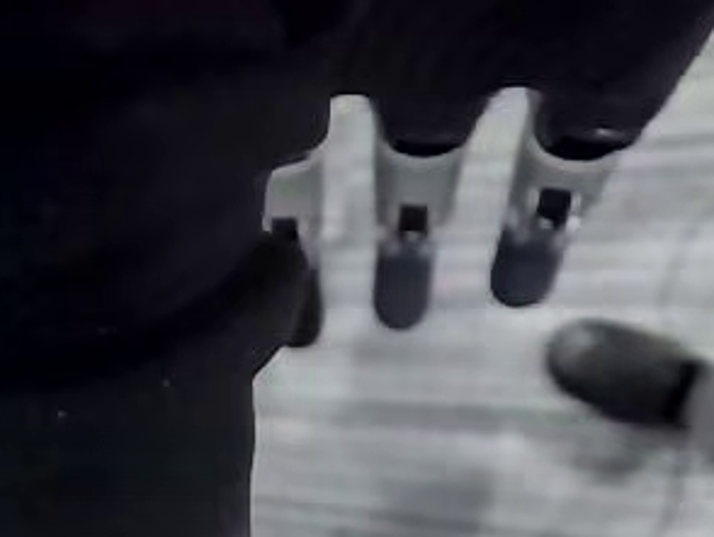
depth reading for the surface at (710, 314) (cm)	60
the surface at (710, 314) to the surface at (222, 258) straight line (cm)	61
farthest of the surface at (222, 258) and the surface at (397, 217)	surface at (397, 217)
